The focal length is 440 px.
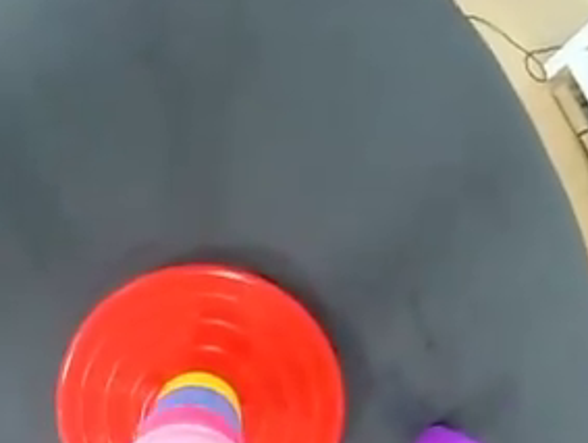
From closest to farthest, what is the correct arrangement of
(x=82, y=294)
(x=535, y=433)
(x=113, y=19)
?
(x=82, y=294)
(x=535, y=433)
(x=113, y=19)

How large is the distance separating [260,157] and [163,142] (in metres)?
0.06

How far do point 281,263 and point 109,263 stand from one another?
4.18 inches

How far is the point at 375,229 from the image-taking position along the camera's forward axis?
0.28 m

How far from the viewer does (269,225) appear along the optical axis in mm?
273

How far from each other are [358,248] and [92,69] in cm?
22.4

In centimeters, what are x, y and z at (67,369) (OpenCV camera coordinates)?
(-12.7, 8.1, 21.4)

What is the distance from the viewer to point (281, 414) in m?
0.22

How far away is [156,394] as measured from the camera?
0.706ft

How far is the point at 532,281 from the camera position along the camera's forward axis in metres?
0.29

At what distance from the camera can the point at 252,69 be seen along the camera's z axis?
300 millimetres

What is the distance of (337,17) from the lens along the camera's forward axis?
0.32 meters

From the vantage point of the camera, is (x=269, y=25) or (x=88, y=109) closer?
(x=88, y=109)

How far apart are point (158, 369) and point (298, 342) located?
0.256 feet

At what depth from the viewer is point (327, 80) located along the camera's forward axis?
0.31 meters

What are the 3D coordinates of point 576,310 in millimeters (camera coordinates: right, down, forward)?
(229, 54, 294)

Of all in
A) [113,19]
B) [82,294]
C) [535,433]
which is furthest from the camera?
[113,19]

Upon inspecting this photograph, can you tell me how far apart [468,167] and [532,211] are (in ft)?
0.21

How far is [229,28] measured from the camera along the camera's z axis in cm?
30.8

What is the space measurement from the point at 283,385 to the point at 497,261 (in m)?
0.18

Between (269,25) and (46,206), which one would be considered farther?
(269,25)

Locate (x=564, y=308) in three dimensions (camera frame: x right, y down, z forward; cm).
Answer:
(21.4, 5.2, 29.2)
